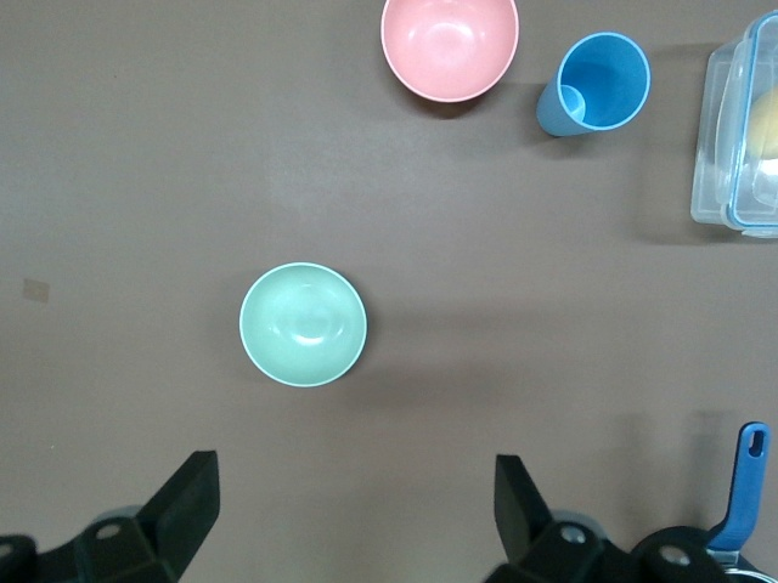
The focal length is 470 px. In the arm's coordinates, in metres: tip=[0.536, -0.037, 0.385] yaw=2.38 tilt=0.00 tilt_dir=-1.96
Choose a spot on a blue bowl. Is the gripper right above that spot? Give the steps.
Blue bowl: at (304, 318)
Spot straight below the gripper: (380, 306)
Offset right in the picture ≈ -0.087 m
Offset up in the picture ≈ -0.012 m
Picture right, in the arm's axes = (cos(yaw), sin(yaw)) = (cos(2.38), sin(2.38)) = (-0.724, 0.690)
Picture up, in the arm's axes = (-sin(yaw), cos(yaw)) = (-0.690, -0.724)
Move = offset right * picture right + offset up * picture up = -0.087 * (-0.724, 0.690) + (-0.012) * (-0.690, -0.724) = (0.071, -0.051) m
New position = tip + move = (0.536, -0.037) + (0.071, -0.051) = (0.607, -0.088) m
Distance to move = sqrt(0.071^2 + (-0.051)^2) = 0.087 m
Lined up (within 0.02 m)? 0.087 >= 0.02, so no
